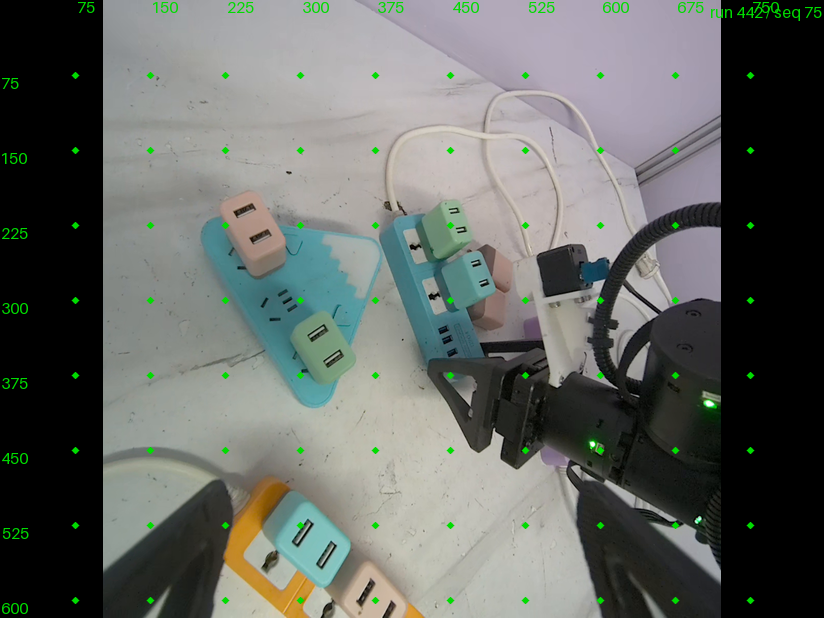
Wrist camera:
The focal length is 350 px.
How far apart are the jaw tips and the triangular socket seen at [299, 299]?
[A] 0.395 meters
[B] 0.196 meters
B
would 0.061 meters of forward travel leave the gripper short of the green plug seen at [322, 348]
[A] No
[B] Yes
B
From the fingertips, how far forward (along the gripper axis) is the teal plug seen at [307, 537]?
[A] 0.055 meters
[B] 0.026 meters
A
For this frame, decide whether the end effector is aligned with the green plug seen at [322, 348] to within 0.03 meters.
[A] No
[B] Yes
A
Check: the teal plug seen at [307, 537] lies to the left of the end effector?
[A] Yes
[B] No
A
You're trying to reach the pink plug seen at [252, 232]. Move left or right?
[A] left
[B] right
A
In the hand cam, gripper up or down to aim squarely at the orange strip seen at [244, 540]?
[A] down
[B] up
A
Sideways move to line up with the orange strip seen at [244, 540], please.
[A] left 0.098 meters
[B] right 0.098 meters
A
